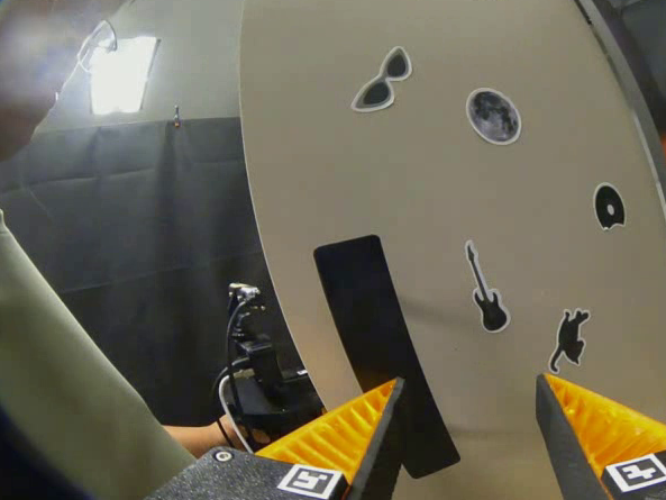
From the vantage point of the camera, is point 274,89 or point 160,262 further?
point 160,262

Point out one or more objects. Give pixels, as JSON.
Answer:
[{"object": "dark handle", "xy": [383, 354]}]

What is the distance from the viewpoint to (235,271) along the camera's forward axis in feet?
4.317

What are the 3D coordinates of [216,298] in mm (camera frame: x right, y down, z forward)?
(-422, 192, 1223)

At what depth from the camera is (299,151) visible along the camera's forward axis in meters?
0.174

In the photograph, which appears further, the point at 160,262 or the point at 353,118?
the point at 160,262

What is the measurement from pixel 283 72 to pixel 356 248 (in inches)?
4.49

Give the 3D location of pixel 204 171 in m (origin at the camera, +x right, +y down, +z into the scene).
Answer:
(-0.535, -0.328, 1.363)

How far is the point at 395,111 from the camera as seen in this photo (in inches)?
7.51

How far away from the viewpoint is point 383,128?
18.7 cm

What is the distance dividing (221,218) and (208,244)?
14.0 cm

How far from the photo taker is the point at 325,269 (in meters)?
0.171

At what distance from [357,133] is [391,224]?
0.058 m

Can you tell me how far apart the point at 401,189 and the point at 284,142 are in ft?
0.222

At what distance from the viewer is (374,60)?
0.627 feet

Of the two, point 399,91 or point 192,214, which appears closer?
point 399,91

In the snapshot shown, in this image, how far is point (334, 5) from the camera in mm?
188

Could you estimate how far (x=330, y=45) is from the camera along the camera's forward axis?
0.606ft
